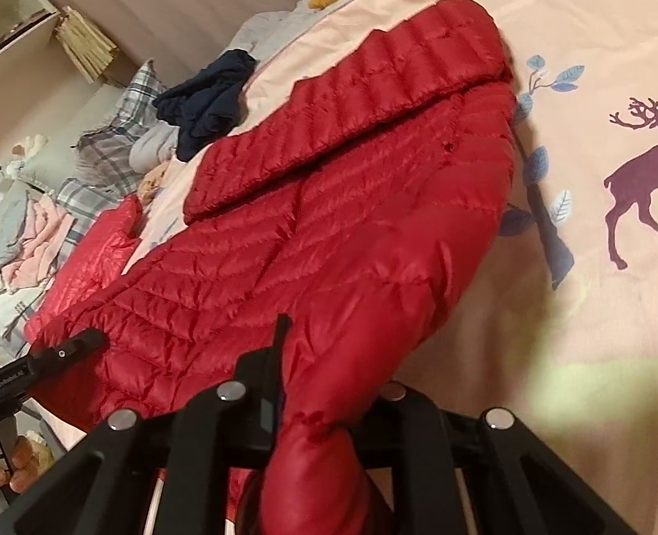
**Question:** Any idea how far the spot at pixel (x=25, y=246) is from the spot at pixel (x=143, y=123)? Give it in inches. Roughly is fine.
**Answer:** roughly 27 inches

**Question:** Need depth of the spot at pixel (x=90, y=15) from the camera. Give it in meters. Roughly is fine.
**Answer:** The spot at pixel (x=90, y=15) sits about 1.19 meters away.

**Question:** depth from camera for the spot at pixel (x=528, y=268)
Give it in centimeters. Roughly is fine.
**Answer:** It's 17 centimeters away.

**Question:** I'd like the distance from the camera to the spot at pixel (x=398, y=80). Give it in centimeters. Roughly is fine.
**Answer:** Around 26 centimeters.

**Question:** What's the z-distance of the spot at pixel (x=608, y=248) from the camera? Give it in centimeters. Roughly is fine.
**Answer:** I'd estimate 14 centimeters.

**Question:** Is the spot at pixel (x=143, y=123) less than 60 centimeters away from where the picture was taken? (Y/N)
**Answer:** N

